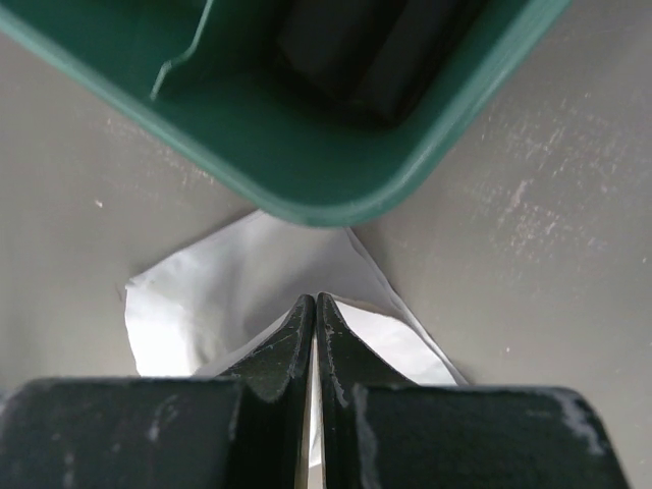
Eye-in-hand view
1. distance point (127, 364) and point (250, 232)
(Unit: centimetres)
15.6 cm
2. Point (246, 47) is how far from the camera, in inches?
4.9 in
